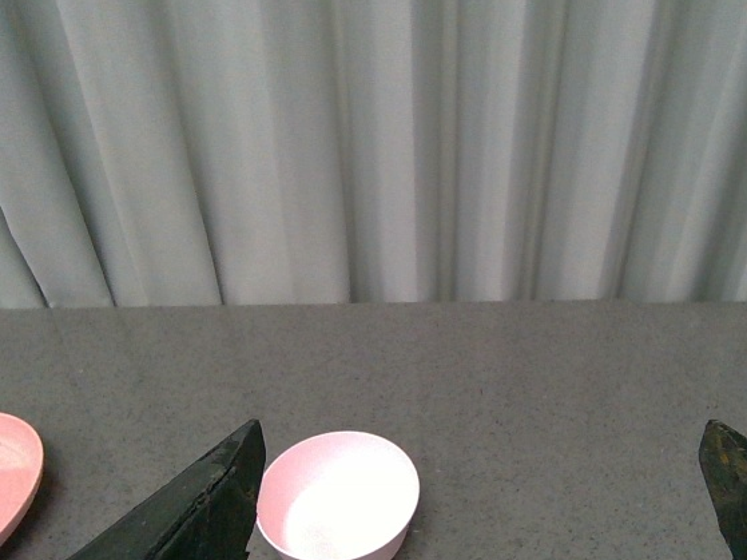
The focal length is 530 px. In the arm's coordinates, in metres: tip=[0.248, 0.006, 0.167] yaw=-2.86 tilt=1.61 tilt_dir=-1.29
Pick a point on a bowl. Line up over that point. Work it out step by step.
Bowl: at (337, 505)
Going straight down, the gripper lands: below the picture
Error right in the picture: about -0.089 m
Error up in the picture: about 0.236 m
Picture right, in the arm's axes = (cos(yaw), sin(yaw)) = (cos(-2.86), sin(-2.86)) = (-0.961, -0.278)
Picture up, in the arm's axes = (-sin(yaw), cos(yaw)) = (0.278, -0.961)
Move = error right * picture right + error up * picture up = -0.089 * (-0.961, -0.278) + 0.236 * (0.278, -0.961) = (0.151, -0.202) m
New position = tip + move = (0.248, 0.006) + (0.151, -0.202) = (0.399, -0.196) m
Length of the move = sqrt(0.151^2 + (-0.202)^2) = 0.252 m
Lined up before the move (within 0.02 m)? 0.252 >= 0.02, so no
